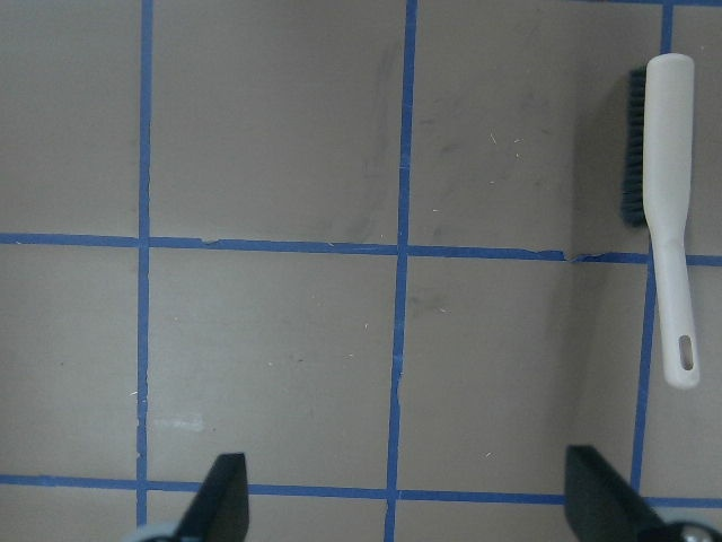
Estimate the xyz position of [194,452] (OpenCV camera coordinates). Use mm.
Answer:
(-163, 174, 508)

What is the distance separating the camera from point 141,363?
50.1 cm

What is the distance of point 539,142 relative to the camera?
1.578 ft

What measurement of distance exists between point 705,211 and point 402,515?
0.408 metres

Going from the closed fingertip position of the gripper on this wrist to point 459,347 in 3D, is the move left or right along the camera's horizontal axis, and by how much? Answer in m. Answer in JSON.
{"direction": "right", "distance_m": 0.080}

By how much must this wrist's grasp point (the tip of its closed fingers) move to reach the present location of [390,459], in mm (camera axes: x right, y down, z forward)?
(16, 123, 347)

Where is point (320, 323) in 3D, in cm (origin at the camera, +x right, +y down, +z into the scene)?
(-3.9, 4.8, 49.7)

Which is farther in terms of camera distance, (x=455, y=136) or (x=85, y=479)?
(x=85, y=479)

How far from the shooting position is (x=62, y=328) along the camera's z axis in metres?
0.498

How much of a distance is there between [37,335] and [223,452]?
0.688 feet

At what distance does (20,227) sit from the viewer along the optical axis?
490 mm

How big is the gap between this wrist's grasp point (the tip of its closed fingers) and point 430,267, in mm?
341

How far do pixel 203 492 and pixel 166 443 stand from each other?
1.408 ft

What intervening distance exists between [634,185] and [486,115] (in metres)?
0.150

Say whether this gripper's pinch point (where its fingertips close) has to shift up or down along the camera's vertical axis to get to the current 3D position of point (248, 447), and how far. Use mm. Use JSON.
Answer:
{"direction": "down", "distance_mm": 112}

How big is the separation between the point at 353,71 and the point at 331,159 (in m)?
0.082

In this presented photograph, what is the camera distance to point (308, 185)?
486 mm

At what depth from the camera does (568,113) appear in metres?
0.478

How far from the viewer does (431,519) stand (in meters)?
0.513

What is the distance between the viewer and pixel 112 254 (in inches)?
19.37

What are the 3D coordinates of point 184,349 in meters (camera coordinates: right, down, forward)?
(-0.170, 0.073, 0.500)

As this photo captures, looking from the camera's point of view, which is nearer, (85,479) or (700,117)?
(700,117)

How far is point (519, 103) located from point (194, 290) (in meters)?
0.348

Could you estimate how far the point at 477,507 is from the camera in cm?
51.1
